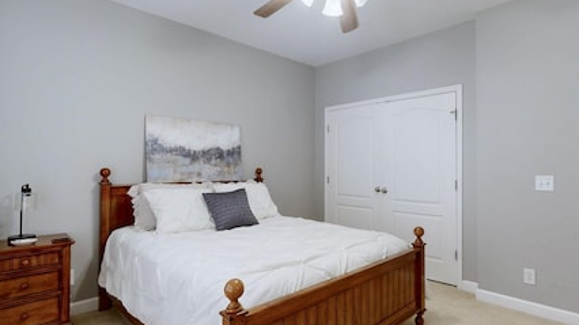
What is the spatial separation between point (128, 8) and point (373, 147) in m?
2.94

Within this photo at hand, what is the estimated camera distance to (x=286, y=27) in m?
3.69

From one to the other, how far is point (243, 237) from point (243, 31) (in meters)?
2.31

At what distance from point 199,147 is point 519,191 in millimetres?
3154

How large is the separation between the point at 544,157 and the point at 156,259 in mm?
3040

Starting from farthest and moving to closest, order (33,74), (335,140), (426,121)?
(335,140), (426,121), (33,74)

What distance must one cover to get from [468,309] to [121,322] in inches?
114

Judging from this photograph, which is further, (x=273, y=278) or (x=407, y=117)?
(x=407, y=117)

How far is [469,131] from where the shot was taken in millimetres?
3349

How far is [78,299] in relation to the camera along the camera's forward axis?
3.15 metres

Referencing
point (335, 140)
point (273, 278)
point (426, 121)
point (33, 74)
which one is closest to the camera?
point (273, 278)

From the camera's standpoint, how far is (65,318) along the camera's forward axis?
8.71ft

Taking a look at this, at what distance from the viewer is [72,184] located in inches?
123

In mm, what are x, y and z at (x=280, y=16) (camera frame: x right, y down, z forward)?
(-66, -1425, 3439)

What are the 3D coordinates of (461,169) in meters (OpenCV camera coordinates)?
(1.79, 0.07, 3.41)

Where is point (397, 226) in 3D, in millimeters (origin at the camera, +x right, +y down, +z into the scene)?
(1291, 754, 3964)

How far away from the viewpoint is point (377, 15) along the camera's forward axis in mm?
3296

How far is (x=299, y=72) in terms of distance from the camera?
4860 mm

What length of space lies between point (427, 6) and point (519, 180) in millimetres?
1763

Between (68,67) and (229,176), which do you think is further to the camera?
(229,176)

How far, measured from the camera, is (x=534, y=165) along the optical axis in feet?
8.96

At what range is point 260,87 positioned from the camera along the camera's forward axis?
14.5 feet
